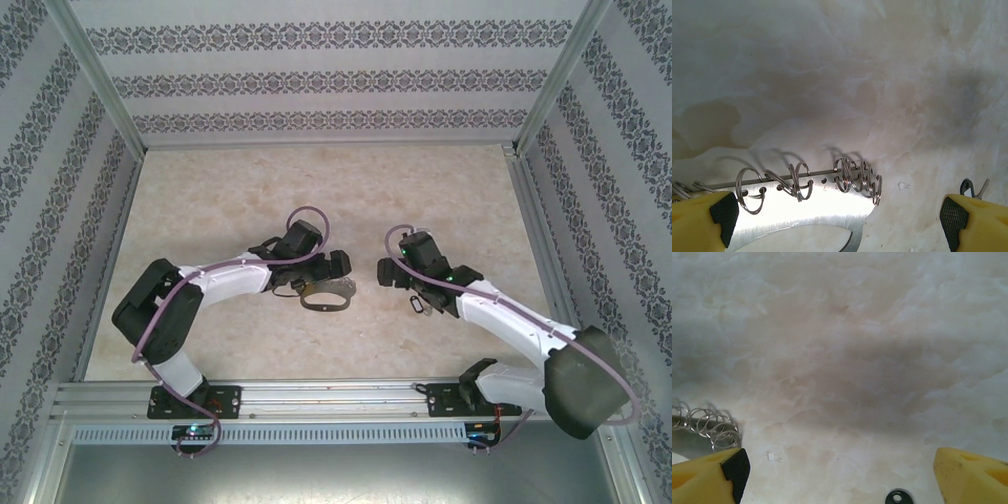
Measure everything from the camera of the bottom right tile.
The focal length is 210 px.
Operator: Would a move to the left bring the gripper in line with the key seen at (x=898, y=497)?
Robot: No
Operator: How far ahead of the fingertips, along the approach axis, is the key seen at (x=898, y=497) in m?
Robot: 0.037 metres
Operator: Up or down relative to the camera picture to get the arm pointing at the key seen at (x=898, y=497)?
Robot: Down
